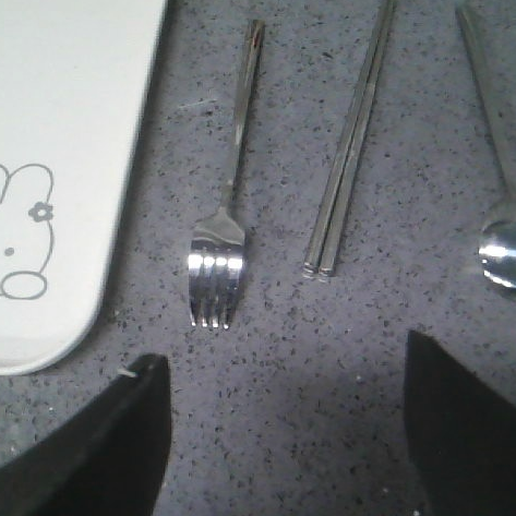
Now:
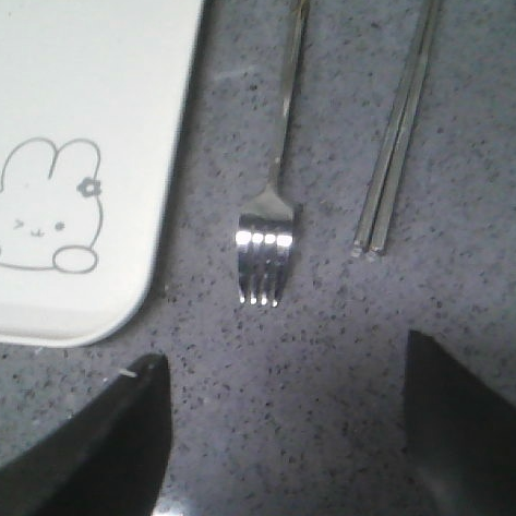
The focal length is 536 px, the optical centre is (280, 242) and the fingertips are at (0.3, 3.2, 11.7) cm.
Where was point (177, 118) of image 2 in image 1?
[131, 142]
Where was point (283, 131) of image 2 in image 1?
[236, 155]
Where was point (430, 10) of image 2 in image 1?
[378, 40]
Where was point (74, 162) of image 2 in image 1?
[26, 186]
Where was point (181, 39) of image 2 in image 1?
[138, 64]
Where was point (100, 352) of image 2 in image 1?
[47, 380]
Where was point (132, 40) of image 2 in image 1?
[89, 67]
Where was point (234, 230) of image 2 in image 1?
[186, 254]
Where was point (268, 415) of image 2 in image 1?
[217, 439]
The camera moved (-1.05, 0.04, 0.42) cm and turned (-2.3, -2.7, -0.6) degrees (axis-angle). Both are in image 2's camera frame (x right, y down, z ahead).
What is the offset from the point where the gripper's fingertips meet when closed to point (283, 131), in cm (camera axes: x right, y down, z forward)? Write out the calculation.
Match in image 1: (236, 155)
Lens distortion: small
With the camera's turn undone = (236, 155) rotated by (2.3, 2.7, 0.6) degrees = (262, 133)
Disparity in x = 262 − 283 = -21 px
Pixels from centre = 262 − 280 = -18 px
Depth = (focal length × move right − pixels from centre × move ahead) ÷ disparity = (536 × (-1.05) − (-18) × 0.42) ÷ (-21) = (-562.8 − (-7.56)) ÷ (-21) = -555.24 ÷ (-21) = 26.4 cm
Right of the camera = (x − centre x) × depth ÷ focal length = (283 − 280) × 26.4 ÷ 536 = 0.1 cm
Down from the camera = (y − centre y) × depth ÷ focal length = (131 − 242) × 26.4 ÷ 536 = -5.5 cm
Offset = (right, down, depth) − fingertips = (0.1, -5.5, 26.4) − (0.3, 3.2, 11.7) = (-0.2, -8.7, 14.7) cm
Would the fingertips close on that exact spot? no
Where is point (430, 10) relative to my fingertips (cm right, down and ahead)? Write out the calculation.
Match in image 1: (378, 40)
Lens distortion: small, but there's too little parallax to triangulate reliably
Depth ≈ 29.3 cm
Right of the camera = (x − centre x) × depth ÷ focal length = (430 − 280) × 29.3 ÷ 536 = 8.2 cm
Down from the camera = (y − centre y) × depth ÷ focal length = (10 − 242) × 29.3 ÷ 536 = -12.7 cm
Offset = (right, down, depth) − fingertips = (8.2, -12.7, 29.3) − (0.3, 3.2, 11.7) = (7.9, -15.9, 17.6) cm
Would the fingertips close on that exact spot? no
